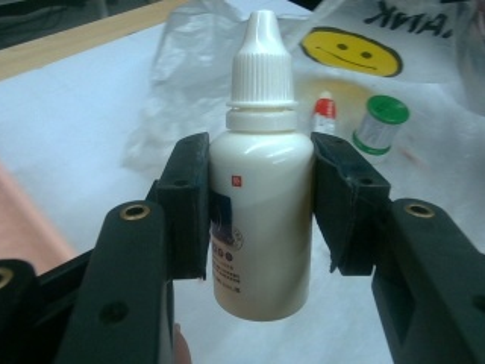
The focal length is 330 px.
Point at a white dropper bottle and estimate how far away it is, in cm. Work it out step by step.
Position in the image: (259, 205)
Endpoints: (211, 167), (313, 165)
Apparent size = √((313 − 211)² + (167 − 165)²) = 102 px
Physical size ≈ 2.5 cm
Distance = focal length × physical size ÷ apparent size = 330 × 2.5 ÷ 102 = 8.1 cm
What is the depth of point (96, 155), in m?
0.295
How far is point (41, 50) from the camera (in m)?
0.405
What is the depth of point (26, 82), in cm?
35.2
